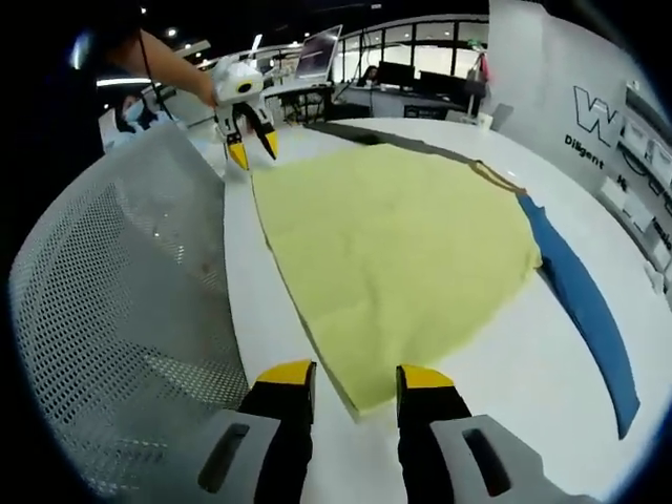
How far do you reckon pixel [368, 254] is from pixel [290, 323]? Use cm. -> ~8.9 centimeters
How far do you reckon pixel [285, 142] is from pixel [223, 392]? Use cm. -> ~49.0 centimeters
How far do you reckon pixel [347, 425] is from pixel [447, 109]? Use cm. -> ~270.9 centimeters
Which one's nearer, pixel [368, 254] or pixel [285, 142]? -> pixel [368, 254]
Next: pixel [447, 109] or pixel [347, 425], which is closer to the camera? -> pixel [347, 425]
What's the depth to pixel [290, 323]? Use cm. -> ~15.2 centimeters
